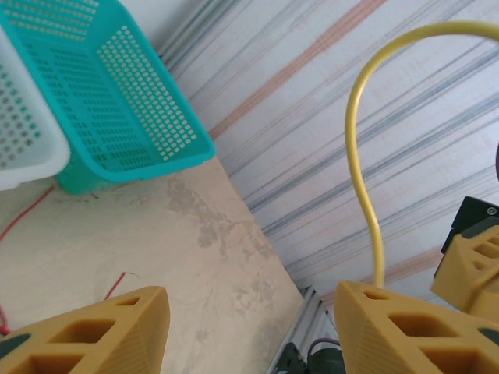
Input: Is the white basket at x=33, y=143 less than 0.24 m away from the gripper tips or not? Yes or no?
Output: No.
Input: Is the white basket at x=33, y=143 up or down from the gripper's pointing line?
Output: Down.
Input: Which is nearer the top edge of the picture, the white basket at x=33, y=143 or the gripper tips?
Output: The white basket at x=33, y=143.
